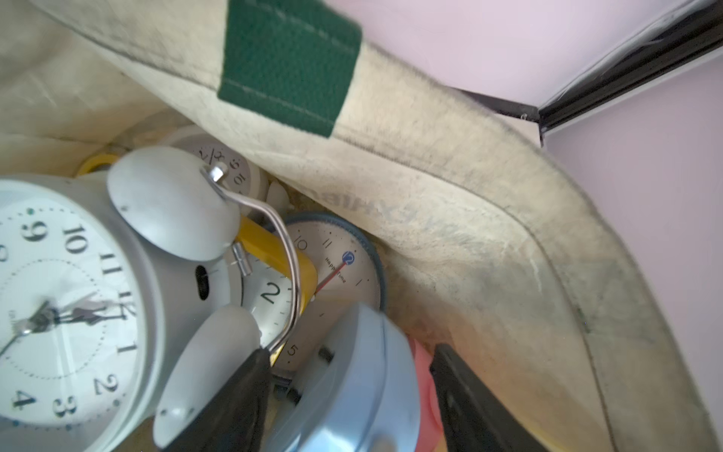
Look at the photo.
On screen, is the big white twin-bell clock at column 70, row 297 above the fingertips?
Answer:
yes
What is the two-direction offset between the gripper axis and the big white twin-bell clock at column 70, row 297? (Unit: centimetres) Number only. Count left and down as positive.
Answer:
10.3, -2.3
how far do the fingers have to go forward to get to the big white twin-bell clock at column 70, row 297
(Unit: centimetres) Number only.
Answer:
0.6
